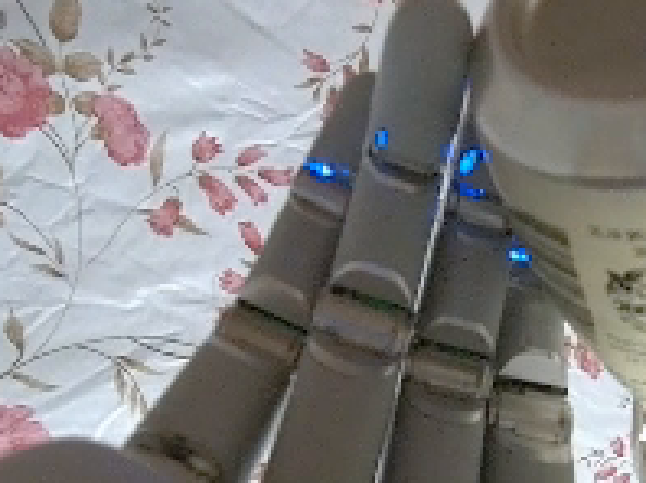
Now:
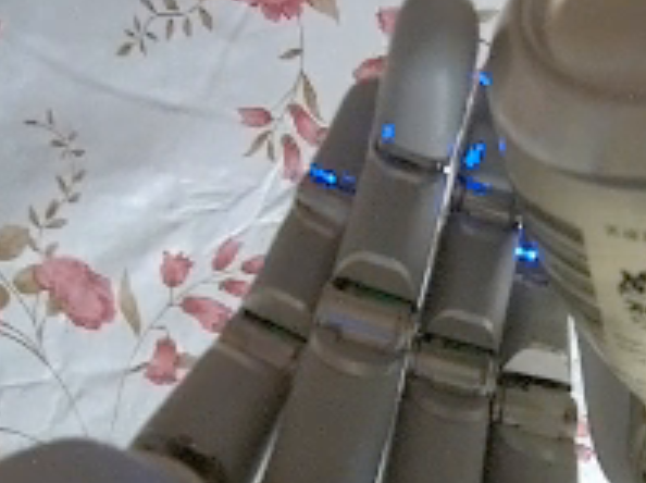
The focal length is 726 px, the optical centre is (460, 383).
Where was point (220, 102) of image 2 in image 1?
[291, 38]
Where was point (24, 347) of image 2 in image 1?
[60, 153]
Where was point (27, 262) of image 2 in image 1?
[90, 88]
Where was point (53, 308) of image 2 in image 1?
[96, 134]
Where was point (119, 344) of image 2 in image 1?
[136, 185]
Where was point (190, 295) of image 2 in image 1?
[209, 174]
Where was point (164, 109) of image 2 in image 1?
[247, 22]
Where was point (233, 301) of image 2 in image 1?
[240, 195]
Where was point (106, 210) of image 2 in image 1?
[169, 78]
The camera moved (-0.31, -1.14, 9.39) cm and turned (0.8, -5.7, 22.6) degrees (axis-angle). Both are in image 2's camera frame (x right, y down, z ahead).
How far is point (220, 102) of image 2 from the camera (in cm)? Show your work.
In image 1: (291, 38)
Lens distortion: small, but non-square pixels can throw off triangulation
Depth by eye ≈ 39.6 cm
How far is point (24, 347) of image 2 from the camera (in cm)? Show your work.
In image 1: (60, 153)
Lens distortion: small, but non-square pixels can throw off triangulation
Depth by eye ≈ 40.0 cm
